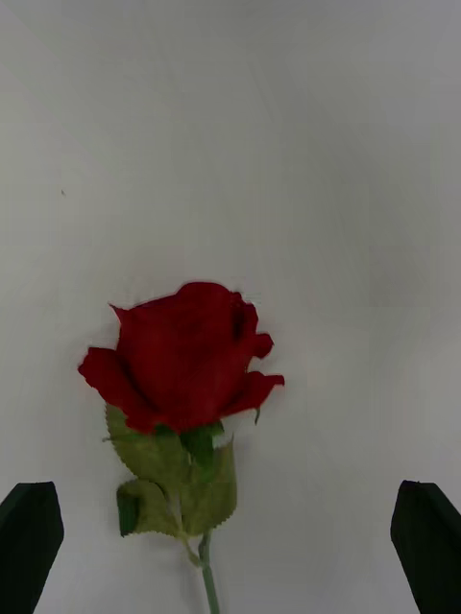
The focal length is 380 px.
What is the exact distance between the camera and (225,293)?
0.605 feet

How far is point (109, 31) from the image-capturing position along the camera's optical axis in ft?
0.676

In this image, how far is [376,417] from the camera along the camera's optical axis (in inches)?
9.87

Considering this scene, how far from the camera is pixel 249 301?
0.226 m

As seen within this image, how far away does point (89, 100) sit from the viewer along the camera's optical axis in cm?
20.2

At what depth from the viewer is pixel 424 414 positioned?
26.3cm

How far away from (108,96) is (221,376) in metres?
0.164

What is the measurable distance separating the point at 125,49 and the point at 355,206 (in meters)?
0.167

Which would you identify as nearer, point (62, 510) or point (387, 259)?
point (62, 510)

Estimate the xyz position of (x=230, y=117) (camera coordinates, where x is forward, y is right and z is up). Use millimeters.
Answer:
(225, 1, 114)

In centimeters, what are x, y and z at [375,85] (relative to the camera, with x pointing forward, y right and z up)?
(25.8, 10.1, 15.4)

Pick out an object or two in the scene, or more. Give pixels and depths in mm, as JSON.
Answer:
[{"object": "red flowers", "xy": [181, 359], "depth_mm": 154}]

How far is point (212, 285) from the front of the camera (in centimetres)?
19.9

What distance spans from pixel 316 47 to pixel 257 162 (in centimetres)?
9.3

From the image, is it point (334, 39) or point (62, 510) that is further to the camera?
point (334, 39)

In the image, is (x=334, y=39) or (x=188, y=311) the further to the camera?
(x=334, y=39)

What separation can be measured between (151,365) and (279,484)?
128 millimetres

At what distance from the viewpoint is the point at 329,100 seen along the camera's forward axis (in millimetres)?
247
